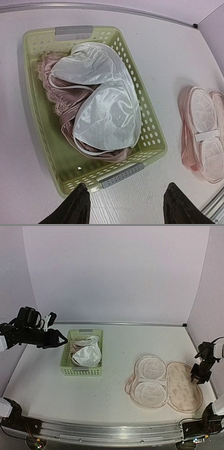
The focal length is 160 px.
how far is the white satin bra at 105,103 in front of gripper along the direction its pointing
A. 13 centimetres
B. 9 centimetres
C. 30 centimetres
D. 20 centimetres
D

Is the gripper more to the left than the white satin bra at 105,103 is?
A. Yes
B. No
B

